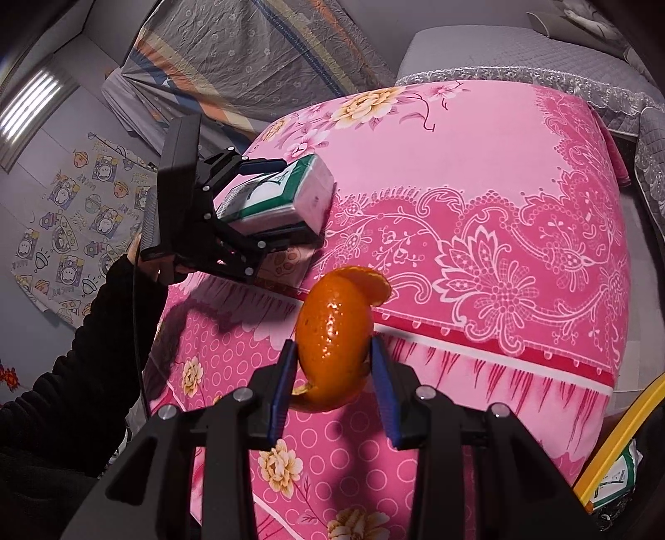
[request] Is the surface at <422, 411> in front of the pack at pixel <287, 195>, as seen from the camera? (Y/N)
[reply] Y
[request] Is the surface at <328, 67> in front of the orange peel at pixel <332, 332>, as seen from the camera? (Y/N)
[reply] N
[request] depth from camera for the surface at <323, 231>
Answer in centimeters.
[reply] 26.4 cm
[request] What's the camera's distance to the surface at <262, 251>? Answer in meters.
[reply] 0.218 m
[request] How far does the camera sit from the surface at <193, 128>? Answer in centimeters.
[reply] 14.9 cm
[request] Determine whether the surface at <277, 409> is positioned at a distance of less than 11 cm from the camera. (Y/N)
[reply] Y
